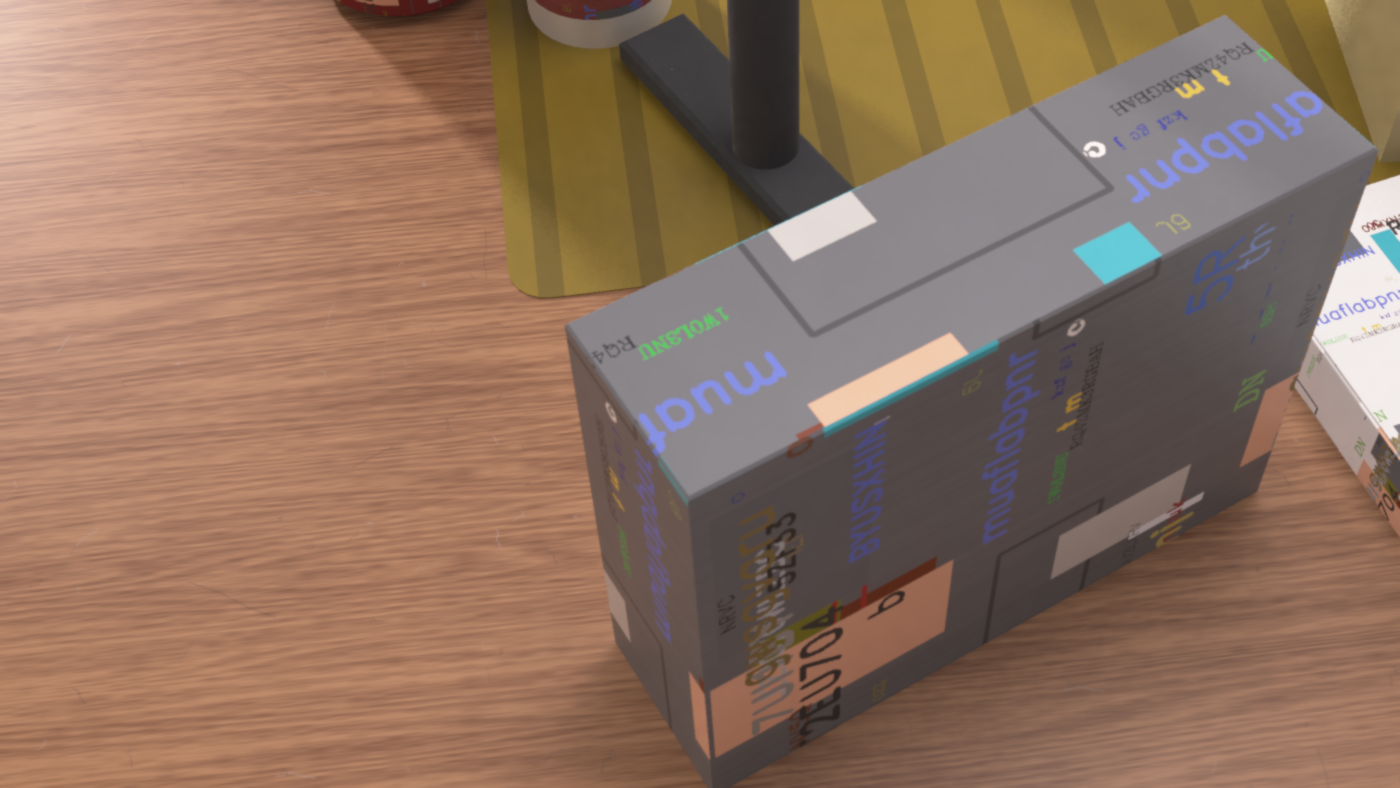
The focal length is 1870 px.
<question>Work out how far the box located at (957, 390) is from the camera's viewpoint. Roughly is fine. Use a full sentence.</question>
<answer>Measured from the camera, the box located at (957, 390) is 45 centimetres away.</answer>
<question>Distance between the spot at (796, 522) and the box located at (957, 390) please
Roughly is fine. Reply in plain English.</question>
<answer>Straight-line distance, the spot at (796, 522) to the box located at (957, 390): 5 centimetres.</answer>
<question>Which is farther from the spot the photo was taken from, the spot at (1233, 374) or the spot at (796, 522)? Use a full sentence.</question>
<answer>Ranking the spot at (1233, 374) and the spot at (796, 522) by depth, the farther comes out as the spot at (1233, 374).</answer>
<question>Work out how far the spot at (1366, 443) is from the camera's viewpoint. Roughly is fine. Use a full sentence.</question>
<answer>The camera is separated from the spot at (1366, 443) by 60 centimetres.</answer>
<question>Tell me the distance between the camera and the spot at (751, 751). Roughly is fine. Use a full sentence.</question>
<answer>The picture puts the spot at (751, 751) at a depth of 54 centimetres.</answer>
<question>Is the spot at (1070, 422) at a shallower depth than the spot at (717, 43)? Write 1 for yes and 0 for no.</question>
<answer>1</answer>
<question>Distance of the spot at (639, 549) from the lens? Roughly is fine. Use a full sentence.</question>
<answer>The distance from the camera to the spot at (639, 549) is 49 centimetres.</answer>
